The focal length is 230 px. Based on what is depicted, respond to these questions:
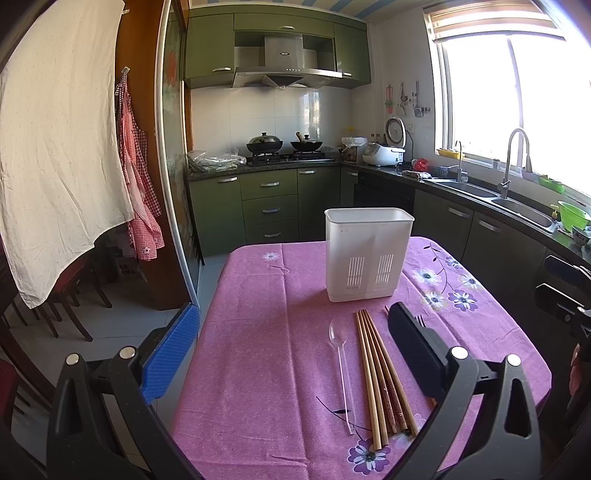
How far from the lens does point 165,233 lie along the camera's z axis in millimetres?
1116

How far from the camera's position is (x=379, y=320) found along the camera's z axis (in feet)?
1.151

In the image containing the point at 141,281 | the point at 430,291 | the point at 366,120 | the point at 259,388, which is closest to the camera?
the point at 259,388

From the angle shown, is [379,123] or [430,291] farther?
[379,123]

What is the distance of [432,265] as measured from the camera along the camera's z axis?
0.487m

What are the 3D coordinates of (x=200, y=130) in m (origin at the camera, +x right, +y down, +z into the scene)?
(-0.900, -1.079, 1.881)

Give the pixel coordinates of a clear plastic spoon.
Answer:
[342,366]

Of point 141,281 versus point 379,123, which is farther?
point 379,123

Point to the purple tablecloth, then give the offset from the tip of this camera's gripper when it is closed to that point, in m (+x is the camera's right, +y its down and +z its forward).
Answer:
(266,355), offset (-0.039, 0.130, 0.171)

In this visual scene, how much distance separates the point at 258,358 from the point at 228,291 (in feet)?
0.587

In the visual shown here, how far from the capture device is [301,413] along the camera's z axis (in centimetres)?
21.4

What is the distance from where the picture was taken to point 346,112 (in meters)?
2.231

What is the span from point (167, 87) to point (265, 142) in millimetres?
947

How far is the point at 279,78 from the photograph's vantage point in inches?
64.76

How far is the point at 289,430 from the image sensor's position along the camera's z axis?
0.193m

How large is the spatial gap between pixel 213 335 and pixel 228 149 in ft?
6.780

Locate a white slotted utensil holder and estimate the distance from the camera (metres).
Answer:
[368,255], 0.355 metres

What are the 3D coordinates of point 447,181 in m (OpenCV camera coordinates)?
(0.959, -0.374, 1.140)

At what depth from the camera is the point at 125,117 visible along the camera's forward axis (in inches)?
31.05

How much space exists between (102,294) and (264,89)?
236.9 centimetres
